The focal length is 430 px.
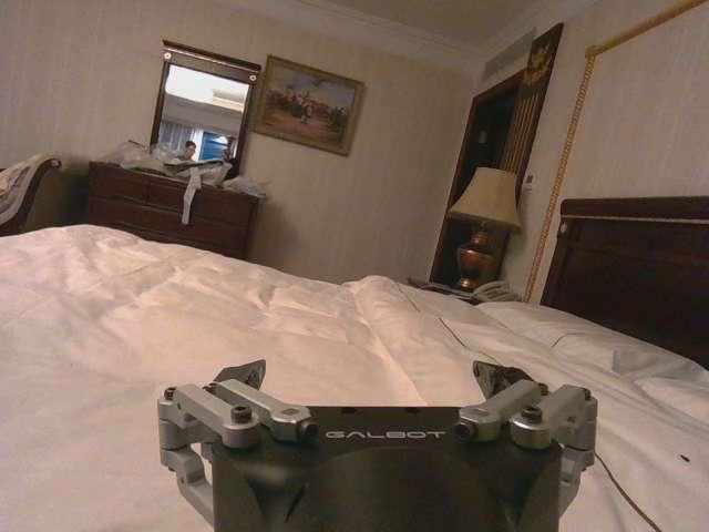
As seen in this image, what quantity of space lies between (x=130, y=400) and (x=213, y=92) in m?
3.414

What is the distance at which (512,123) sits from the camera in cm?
294.4

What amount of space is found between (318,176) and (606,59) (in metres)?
2.233

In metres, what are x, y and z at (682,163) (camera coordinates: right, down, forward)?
(1.236, -0.392, 1.589)

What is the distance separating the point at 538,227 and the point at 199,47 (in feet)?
9.568

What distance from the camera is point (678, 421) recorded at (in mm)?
658

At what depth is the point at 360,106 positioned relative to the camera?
368.8 centimetres

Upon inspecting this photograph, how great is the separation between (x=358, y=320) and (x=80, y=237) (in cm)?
98.3

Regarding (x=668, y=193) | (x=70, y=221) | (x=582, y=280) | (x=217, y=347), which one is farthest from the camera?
(x=70, y=221)

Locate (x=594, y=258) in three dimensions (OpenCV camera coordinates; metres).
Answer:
(1.061, -0.045, 1.865)

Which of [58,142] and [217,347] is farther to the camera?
[58,142]

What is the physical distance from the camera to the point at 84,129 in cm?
339.9

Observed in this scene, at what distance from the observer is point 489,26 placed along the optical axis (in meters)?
3.327

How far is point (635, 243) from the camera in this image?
65.31 inches

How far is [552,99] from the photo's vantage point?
255.0 cm

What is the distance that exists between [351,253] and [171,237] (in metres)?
1.508

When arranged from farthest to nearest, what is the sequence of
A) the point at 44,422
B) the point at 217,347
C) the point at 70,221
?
the point at 70,221 > the point at 217,347 > the point at 44,422

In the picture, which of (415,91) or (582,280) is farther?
(415,91)

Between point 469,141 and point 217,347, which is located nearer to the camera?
point 217,347

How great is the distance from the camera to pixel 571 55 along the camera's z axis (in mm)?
2446

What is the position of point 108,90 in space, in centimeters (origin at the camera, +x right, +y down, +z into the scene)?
(-190.3, -141.2, 338.1)

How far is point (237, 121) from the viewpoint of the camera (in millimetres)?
3513

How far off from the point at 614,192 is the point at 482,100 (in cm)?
196.7
